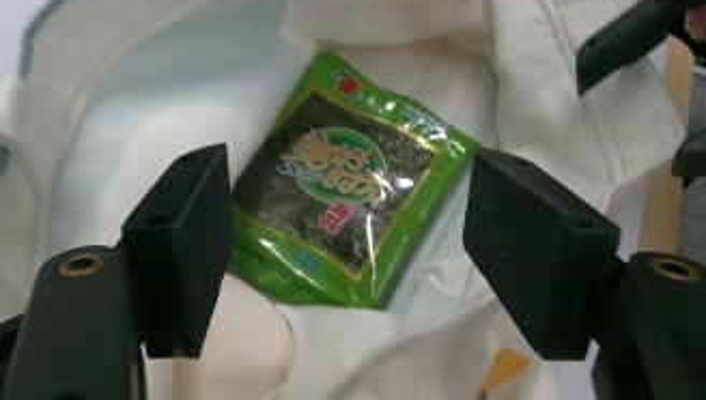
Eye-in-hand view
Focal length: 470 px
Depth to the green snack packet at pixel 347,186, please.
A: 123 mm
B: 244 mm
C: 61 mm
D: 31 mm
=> B
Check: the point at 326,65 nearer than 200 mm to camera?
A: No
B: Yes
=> A
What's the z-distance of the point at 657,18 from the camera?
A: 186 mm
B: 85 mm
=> A
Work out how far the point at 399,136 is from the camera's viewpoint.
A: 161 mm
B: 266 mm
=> B
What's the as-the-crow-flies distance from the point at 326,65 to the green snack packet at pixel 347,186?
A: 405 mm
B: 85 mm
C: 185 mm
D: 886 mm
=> B
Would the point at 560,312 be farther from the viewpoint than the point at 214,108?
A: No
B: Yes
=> A
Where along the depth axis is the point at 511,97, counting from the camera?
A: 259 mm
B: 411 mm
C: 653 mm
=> A
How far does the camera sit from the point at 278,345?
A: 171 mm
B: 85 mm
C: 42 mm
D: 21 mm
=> A
